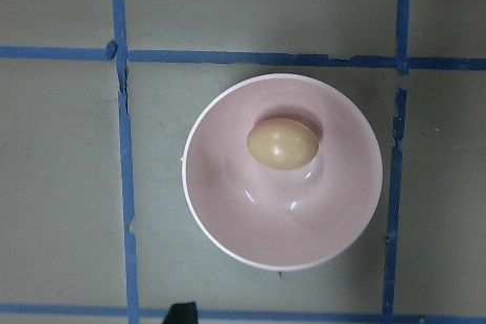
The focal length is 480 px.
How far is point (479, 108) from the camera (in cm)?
41.7
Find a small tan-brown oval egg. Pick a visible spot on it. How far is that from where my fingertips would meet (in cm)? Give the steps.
Where the fingertips would meet: pixel (342, 313), depth ≈ 16.0 cm
Small tan-brown oval egg: pixel (282, 143), depth ≈ 38.3 cm
Ahead = object depth − fingertip depth = 38.3 − 16.0 = 22.3 cm
Right of the fingertips ≈ -3.1 cm
Down from the fingertips ≈ -5.3 cm
Straight-line distance = √(ahead² + right² + down²) = √(22.3² + (-3.1)² + (-5.3)²) = 23.1 cm
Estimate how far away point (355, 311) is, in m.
0.454
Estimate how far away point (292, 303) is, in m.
0.453
